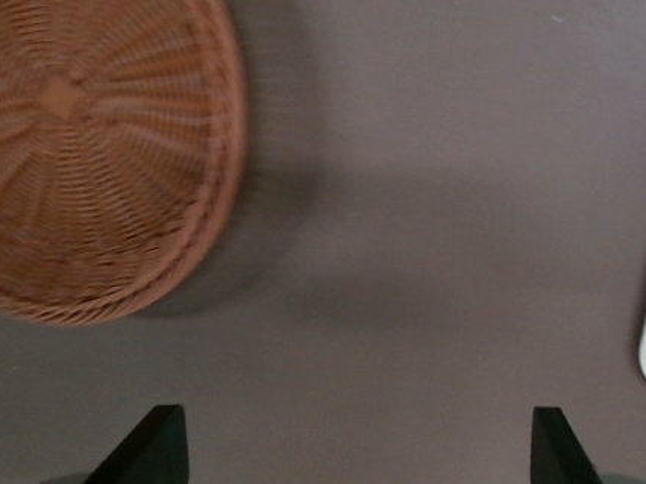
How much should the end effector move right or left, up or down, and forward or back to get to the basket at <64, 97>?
21.9 centimeters left / 9.9 centimeters up / 25.4 centimeters forward
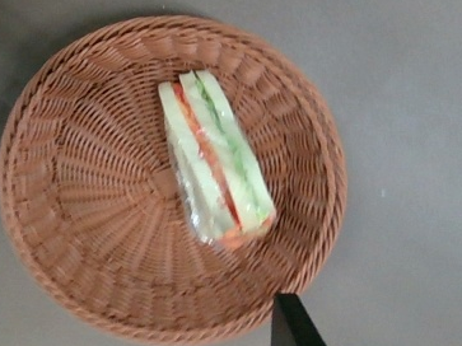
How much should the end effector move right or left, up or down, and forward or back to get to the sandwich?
4.8 centimeters right / 0.2 centimeters up / 20.1 centimeters forward
